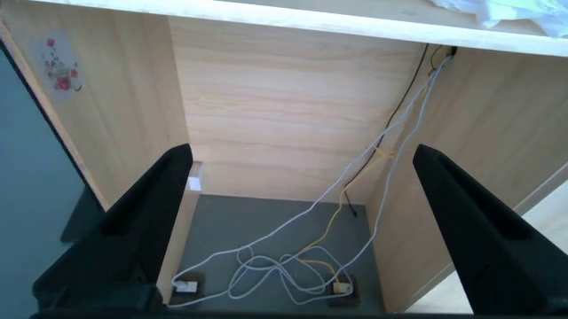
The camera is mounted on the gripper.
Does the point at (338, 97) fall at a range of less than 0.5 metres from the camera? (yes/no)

No

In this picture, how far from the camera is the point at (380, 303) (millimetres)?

It's about 1040 millimetres away.

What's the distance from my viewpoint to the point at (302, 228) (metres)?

About 1.177 metres from the camera.

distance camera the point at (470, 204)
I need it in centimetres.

It's roughly 9.6 centimetres from the lens.

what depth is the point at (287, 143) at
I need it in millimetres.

Approximately 1038 millimetres.

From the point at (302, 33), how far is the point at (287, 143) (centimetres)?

They're about 37.9 centimetres apart.

